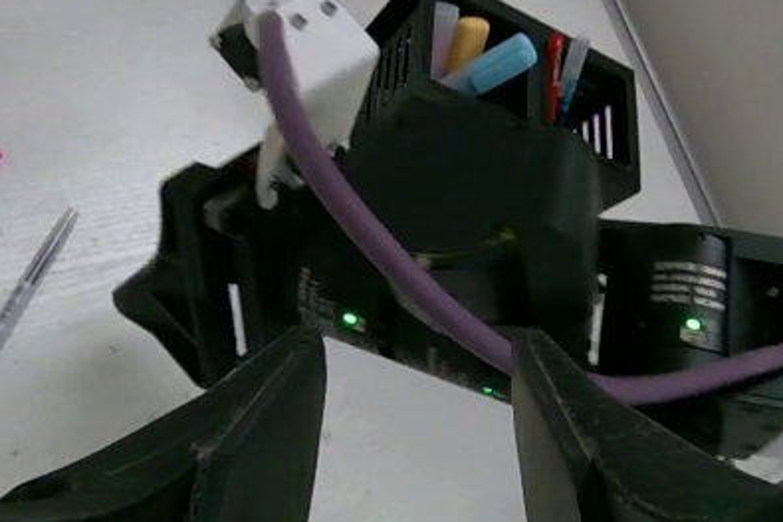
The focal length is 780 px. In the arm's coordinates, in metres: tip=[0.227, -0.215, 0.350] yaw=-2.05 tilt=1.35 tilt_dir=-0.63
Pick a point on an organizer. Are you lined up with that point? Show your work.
Organizer: at (526, 92)
Where the gripper would land if lowered straight down: (95, 509)
Error right in the image ≈ 0.203 m
Error up in the image ≈ 0.263 m
Image right, in the arm's axes = (cos(yaw), sin(yaw)) = (cos(-2.05), sin(-2.05)) = (-0.461, -0.887)
Image up, in the arm's axes = (-sin(yaw), cos(yaw)) = (0.887, -0.461)
Move = error right × image right + error up × image up = 0.203 × (-0.461, -0.887) + 0.263 × (0.887, -0.461) = (0.140, -0.301) m
Goal = tip + move = (0.227, -0.215) + (0.140, -0.301) = (0.367, -0.516) m
Length of the move = √(0.140² + (-0.301)²) = 0.332 m
Lined up (within 0.02 m)? 0.332 ≥ 0.02, so no
